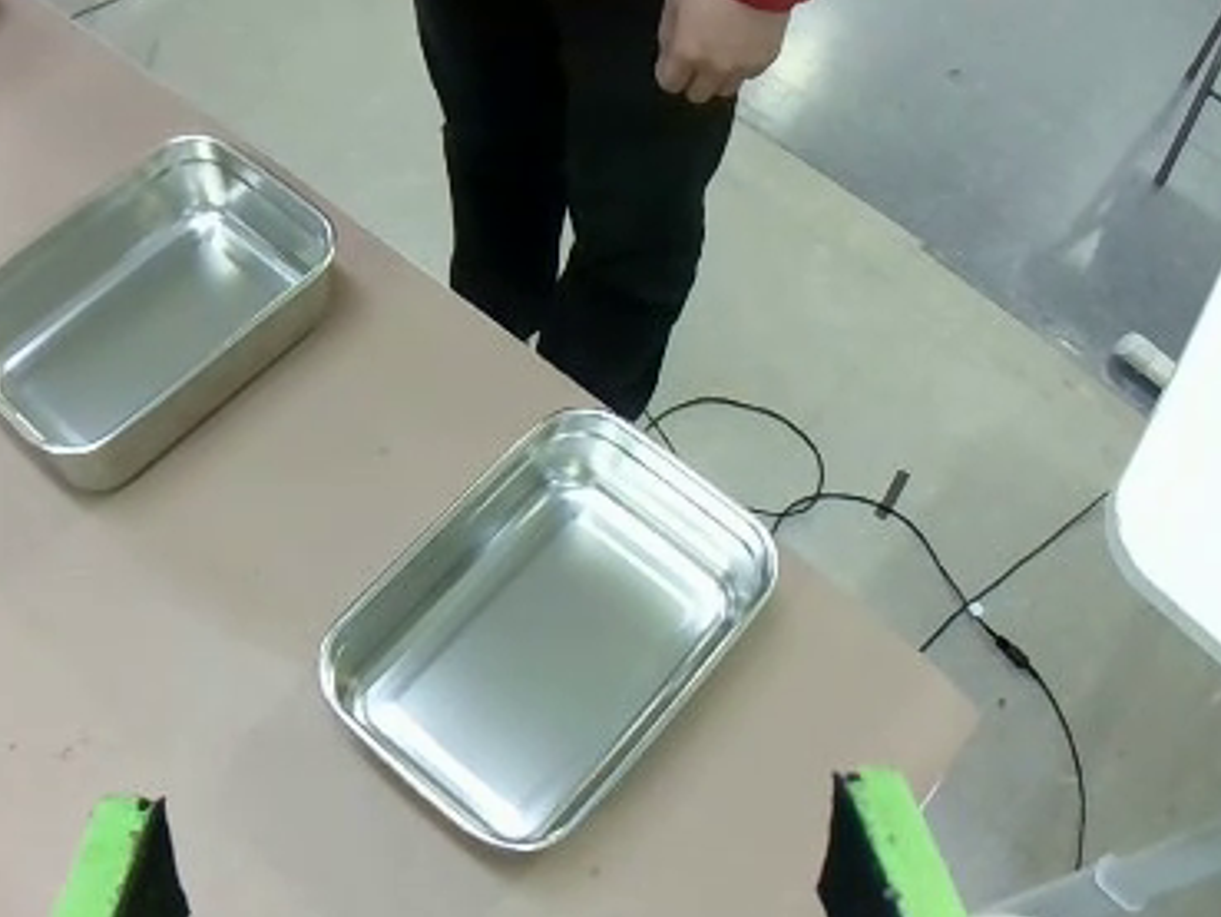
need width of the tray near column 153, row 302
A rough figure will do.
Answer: It's about 190mm across.
